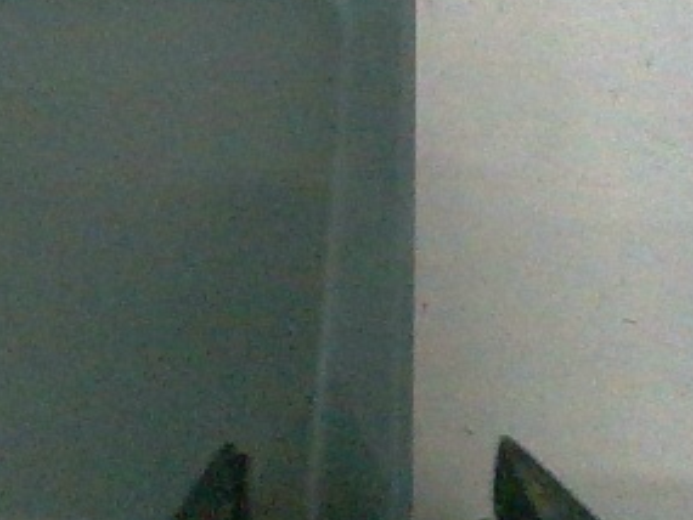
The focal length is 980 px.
In the actual world, pixel (679, 295) is how far from pixel (570, 134)? Use a full sentence.
Answer: A string stretched from pixel (679, 295) to pixel (570, 134) would measure 30 millimeters.
Is pixel (570, 134) farther from the camera than pixel (8, 479)? Write 1 for yes and 0 for no.
Answer: 1
Checking: how far is pixel (679, 295) from my camera right now? Use a full sentence.
Answer: Pixel (679, 295) has a depth from the camera of 129 millimeters.
